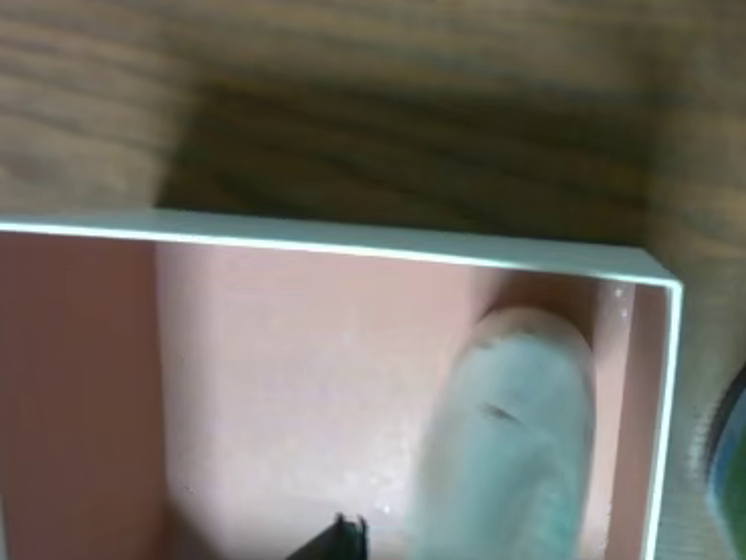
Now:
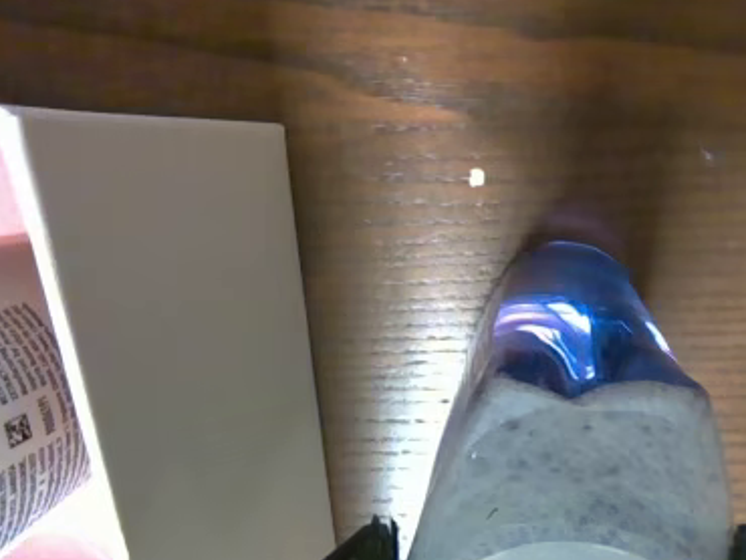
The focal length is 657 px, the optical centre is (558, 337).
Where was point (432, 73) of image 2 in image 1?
[745, 227]
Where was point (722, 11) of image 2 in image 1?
out of view
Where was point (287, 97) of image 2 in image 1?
[649, 233]
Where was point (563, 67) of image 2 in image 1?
out of view
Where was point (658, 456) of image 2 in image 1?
out of view
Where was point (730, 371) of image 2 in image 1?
out of view
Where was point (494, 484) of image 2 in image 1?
out of view
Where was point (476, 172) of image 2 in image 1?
out of view
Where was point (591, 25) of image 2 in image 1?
out of view
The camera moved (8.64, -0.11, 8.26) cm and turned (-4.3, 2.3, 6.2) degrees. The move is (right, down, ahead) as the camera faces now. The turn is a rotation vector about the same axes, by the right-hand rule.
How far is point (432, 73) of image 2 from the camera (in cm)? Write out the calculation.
Match in image 1: (745, 227)
Lens distortion: small
Corrected for the turn = (745, 227) rotated by (4.3, -2.3, -6.2) degrees = (704, 159)
Parallax in x = 704 − 432 = 272 px
Pixels from centre = 704 − 558 = 146 px
Depth = (focal length × move right − pixels from centre × move ahead) ÷ parallax = (657 × 8.64 − 146 × 8.26) ÷ 272 = (5676.48 − 1205.96) ÷ 272 = 4470.52 ÷ 272 = 16.4 cm
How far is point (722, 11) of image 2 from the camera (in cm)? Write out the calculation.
Match in image 1: out of view, so can't triangulate
Depth by eye ≈ 16.2 cm
